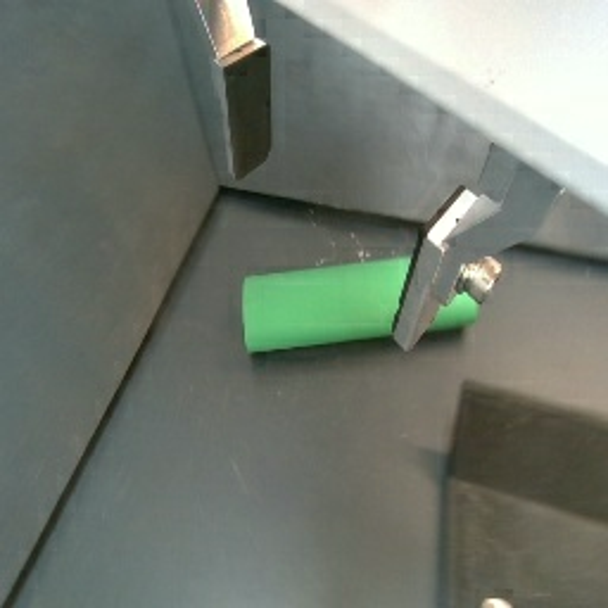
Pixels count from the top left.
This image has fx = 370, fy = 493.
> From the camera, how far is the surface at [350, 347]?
0.254 m
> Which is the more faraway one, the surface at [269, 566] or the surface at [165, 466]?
The surface at [165, 466]
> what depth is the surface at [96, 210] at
0.255 m
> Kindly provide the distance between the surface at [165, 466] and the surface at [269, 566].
0.077 m
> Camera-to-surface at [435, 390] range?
0.235 m
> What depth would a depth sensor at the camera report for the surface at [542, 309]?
0.258 m
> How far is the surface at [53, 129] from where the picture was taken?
0.245 m
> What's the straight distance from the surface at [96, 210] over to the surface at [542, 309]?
0.315 m
